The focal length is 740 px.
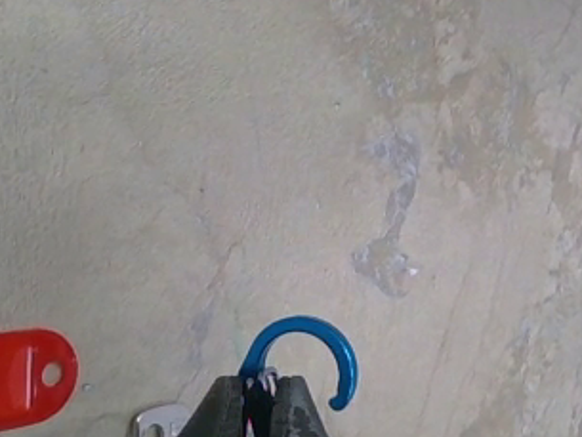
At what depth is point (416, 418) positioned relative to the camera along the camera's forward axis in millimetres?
280

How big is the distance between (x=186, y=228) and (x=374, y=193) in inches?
3.16

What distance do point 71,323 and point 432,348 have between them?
0.509ft

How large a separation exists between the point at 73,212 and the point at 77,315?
0.02m

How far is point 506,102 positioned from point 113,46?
18.9cm

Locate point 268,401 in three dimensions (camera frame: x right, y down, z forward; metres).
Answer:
(-0.004, 0.031, 0.126)

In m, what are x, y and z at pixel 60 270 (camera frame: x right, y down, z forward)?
(-0.054, 0.012, 0.173)

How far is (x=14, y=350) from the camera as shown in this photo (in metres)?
0.16

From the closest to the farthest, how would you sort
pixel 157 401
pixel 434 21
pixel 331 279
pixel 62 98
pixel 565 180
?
pixel 62 98 < pixel 157 401 < pixel 331 279 < pixel 434 21 < pixel 565 180

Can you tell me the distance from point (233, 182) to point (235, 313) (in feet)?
0.12

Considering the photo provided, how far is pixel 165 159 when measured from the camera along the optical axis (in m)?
0.19

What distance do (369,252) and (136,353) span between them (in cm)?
9.6

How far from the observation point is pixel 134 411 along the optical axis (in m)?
0.19

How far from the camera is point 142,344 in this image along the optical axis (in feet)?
0.62

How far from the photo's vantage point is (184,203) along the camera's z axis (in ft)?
0.65

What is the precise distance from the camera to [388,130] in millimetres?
258

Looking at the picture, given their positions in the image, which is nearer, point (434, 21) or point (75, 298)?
point (75, 298)

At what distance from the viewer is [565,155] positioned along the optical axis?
1.177 ft

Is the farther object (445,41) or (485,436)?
(485,436)

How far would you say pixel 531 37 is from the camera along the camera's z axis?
32.8cm

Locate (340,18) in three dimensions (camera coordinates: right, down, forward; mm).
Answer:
(16, -63, 238)

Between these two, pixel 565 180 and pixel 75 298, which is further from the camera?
pixel 565 180

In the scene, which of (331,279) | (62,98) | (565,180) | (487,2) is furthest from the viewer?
(565,180)
